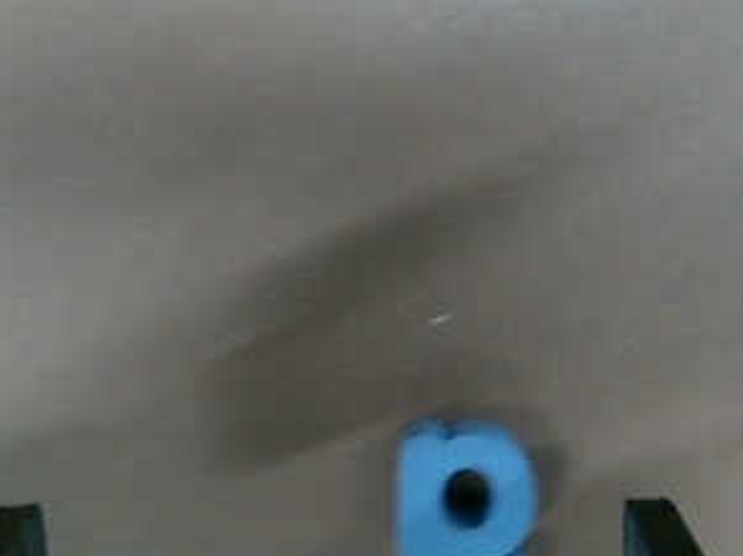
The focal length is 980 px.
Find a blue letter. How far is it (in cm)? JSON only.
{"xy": [466, 483], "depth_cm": 17.6}
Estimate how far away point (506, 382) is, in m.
0.174
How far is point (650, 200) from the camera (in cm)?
17.0
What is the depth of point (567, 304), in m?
0.172
